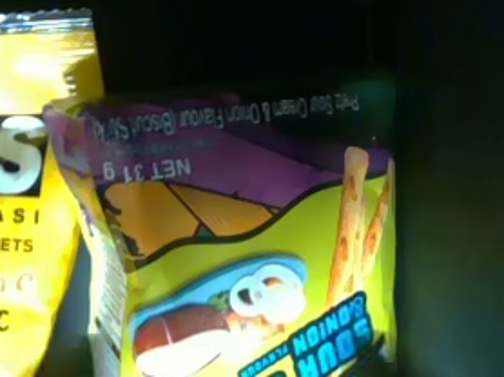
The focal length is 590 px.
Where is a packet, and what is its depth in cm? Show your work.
Position in the image: (232, 183)
Opposite edges: (90, 304), (392, 282)
Size in pixels = √((392 − 90)² + (304 − 282)²) = 303 px
True size ≈ 7.1 cm
Distance from the camera = focal length × true size ÷ size in pixels = 590 × 7.1 ÷ 303 = 13.8 cm
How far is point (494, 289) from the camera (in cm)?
10.7
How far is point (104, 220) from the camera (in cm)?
12.4
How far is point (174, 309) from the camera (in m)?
0.122
